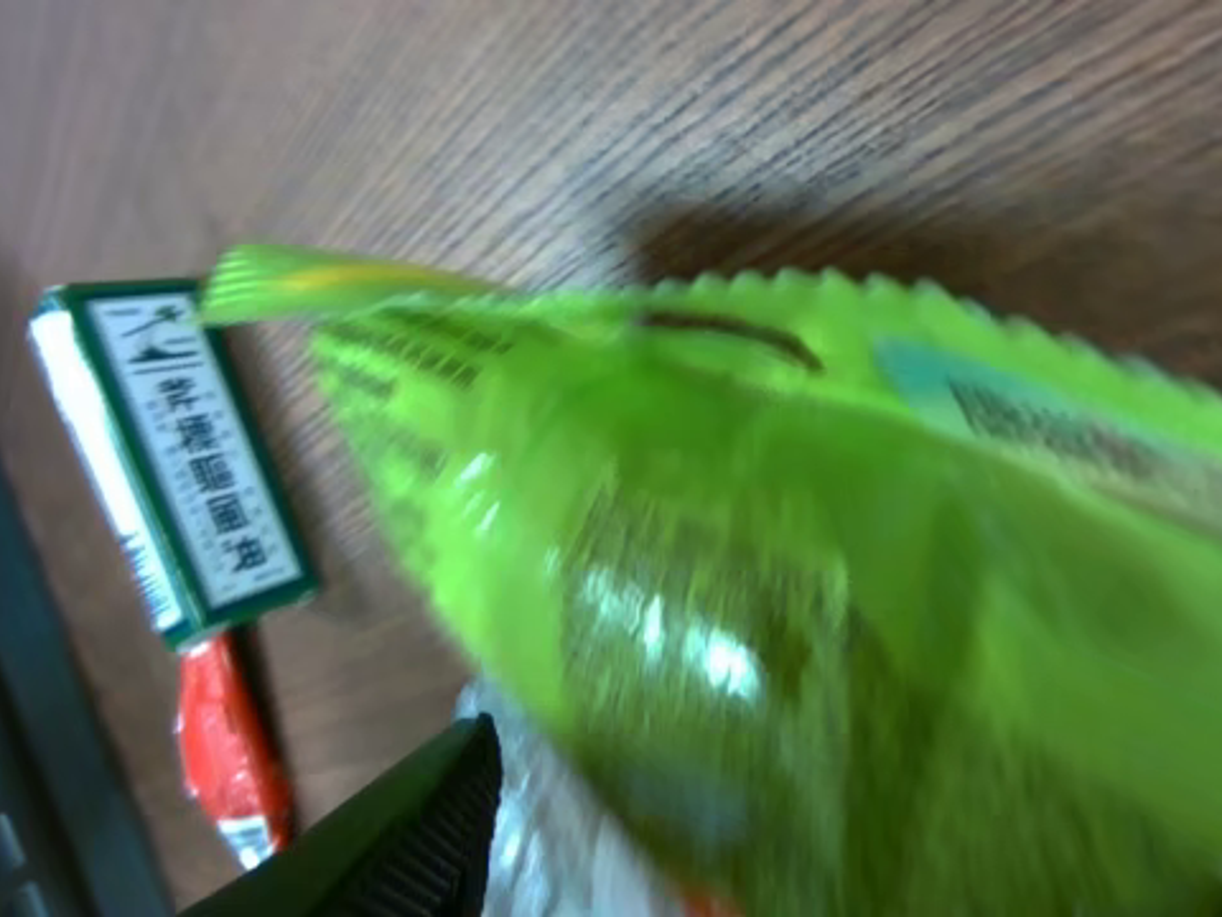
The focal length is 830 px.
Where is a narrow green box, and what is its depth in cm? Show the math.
Location: (138, 368)
Edge pixels: (103, 284), (240, 622)
Size in pixels = sqrt((240 - 103)^2 + (622 - 284)^2) = 365 px
Real size ≈ 9.2 cm
Distance = focal length * real size / size in pixels = 830 * 9.2 / 365 = 20.9 cm
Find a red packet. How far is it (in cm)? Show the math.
Location: (227, 762)
Edge pixels: (185, 770), (266, 738)
Size in pixels = sqrt((266 - 185)^2 + (770 - 738)^2) = 87 px
Real size ≈ 2.9 cm
Distance = focal length * real size / size in pixels = 830 * 2.9 / 87 = 27.7 cm
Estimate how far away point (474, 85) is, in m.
0.142
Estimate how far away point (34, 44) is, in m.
0.259
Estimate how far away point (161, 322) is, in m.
0.214
